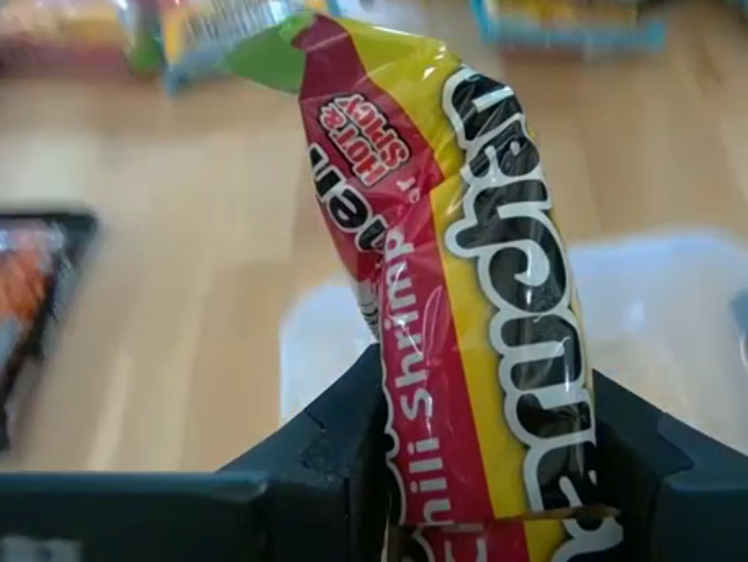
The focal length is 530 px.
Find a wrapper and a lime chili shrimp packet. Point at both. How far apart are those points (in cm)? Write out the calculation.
Wrapper: pixel (69, 23), depth ≈ 37.9 cm
Lime chili shrimp packet: pixel (432, 192), depth ≈ 7.4 cm
Difference in the image plane ≈ 30.3 cm
Depth difference = 37.9 − 7.4 = 30.5 cm
Total distance = √(difference in the image plane² + depth difference²) = √(30.3² + 30.5²) = 43.0 cm
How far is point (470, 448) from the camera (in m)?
0.063
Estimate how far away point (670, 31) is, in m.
0.410
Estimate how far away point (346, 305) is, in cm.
30.2
